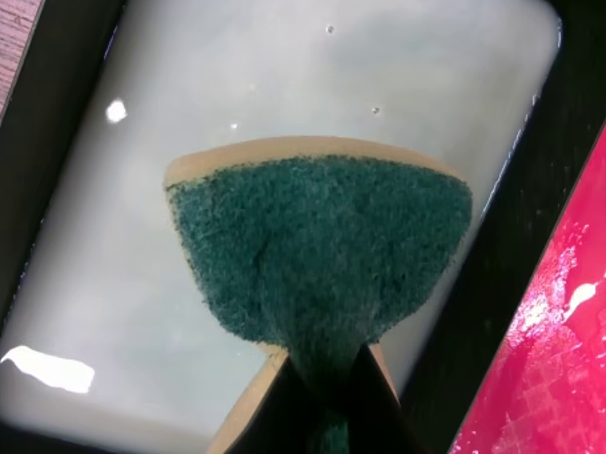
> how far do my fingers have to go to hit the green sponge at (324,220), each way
left: 0.0 inches; up: 1.3 inches; forward: 0.3 inches
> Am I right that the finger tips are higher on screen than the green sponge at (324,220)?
no
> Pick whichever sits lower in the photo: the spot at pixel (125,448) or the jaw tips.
the spot at pixel (125,448)
